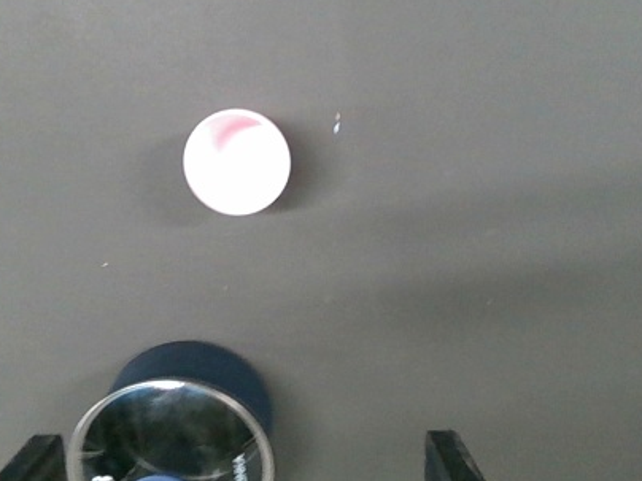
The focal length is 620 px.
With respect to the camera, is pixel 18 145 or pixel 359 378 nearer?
pixel 18 145

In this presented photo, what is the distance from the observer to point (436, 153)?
1.726ft

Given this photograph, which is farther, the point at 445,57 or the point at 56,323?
the point at 56,323

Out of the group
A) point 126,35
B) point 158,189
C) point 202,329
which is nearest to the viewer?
point 126,35

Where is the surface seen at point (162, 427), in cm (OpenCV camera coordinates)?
(-13.3, 15.8, 50.9)

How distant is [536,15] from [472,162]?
0.125 m

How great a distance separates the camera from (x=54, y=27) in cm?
48.4

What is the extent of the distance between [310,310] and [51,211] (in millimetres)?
247

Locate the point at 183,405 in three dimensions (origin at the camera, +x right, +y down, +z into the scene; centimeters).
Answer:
(-11.4, 13.6, 50.1)

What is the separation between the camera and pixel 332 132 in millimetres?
518

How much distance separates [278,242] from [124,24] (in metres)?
0.221

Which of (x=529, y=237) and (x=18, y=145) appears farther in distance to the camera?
(x=529, y=237)

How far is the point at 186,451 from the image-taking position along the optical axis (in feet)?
1.691

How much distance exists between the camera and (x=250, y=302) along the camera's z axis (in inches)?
22.05

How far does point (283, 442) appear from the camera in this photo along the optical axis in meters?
0.604

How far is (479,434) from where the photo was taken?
608 millimetres

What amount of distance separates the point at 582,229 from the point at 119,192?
0.405 meters

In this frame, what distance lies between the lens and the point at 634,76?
20.22 inches

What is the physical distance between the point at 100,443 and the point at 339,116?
1.113 feet

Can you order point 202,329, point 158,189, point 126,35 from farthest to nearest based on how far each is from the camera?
point 202,329 > point 158,189 > point 126,35

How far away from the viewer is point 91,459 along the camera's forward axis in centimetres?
50.7

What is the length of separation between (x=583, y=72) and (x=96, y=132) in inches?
16.00

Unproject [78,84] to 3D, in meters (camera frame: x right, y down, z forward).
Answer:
(-0.201, -0.129, 0.498)
